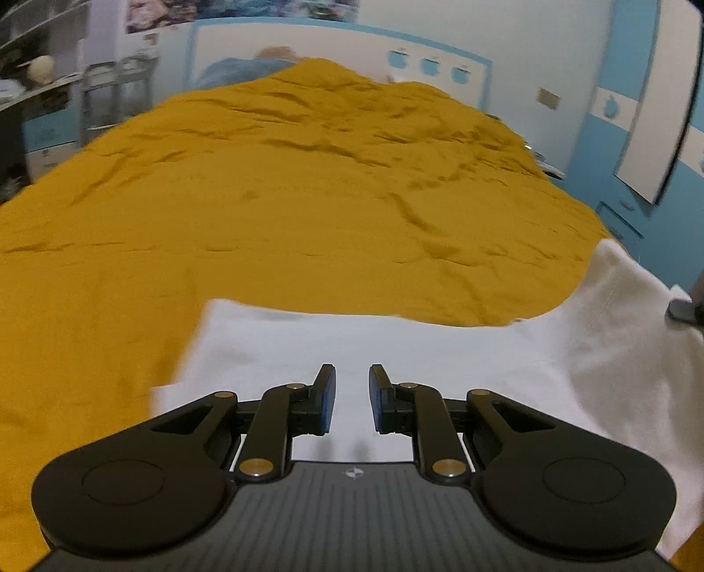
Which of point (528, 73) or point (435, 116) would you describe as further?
point (528, 73)

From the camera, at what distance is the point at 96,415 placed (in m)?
0.172

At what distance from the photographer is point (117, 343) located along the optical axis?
0.736ft

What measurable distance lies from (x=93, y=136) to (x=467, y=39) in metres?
1.911

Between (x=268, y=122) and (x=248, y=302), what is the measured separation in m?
0.759

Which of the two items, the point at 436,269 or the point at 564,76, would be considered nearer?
the point at 436,269

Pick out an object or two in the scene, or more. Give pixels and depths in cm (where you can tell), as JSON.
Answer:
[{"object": "blue cabinet", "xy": [638, 132]}, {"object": "white garment", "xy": [396, 348]}, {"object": "mustard-yellow bed cover", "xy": [286, 198], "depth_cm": 48.9}]

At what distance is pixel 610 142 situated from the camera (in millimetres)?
1328

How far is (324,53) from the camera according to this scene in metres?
1.263

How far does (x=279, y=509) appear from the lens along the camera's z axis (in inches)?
1.90

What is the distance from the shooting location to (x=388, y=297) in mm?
341

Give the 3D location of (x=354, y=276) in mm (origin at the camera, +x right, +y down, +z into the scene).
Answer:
(1, -19, 359)

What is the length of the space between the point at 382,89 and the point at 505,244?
3.015ft

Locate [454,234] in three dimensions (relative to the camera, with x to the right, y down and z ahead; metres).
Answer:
(0.154, -0.090, 0.477)

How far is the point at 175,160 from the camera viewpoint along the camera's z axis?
1.881 ft

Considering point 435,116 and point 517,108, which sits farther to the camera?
point 517,108

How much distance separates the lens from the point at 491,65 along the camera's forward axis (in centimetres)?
132.5

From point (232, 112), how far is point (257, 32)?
82.2 centimetres
